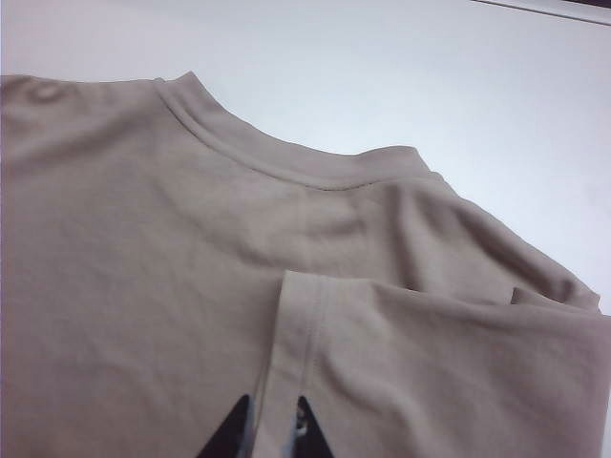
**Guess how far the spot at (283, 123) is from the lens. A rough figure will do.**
0.30 m.

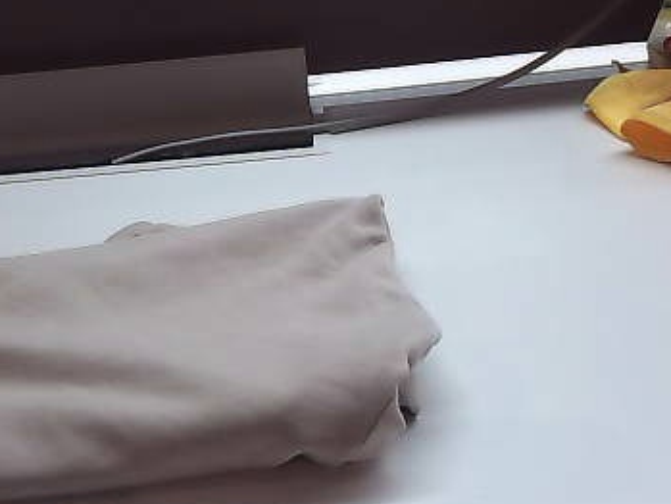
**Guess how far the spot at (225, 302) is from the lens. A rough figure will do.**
0.43 m.

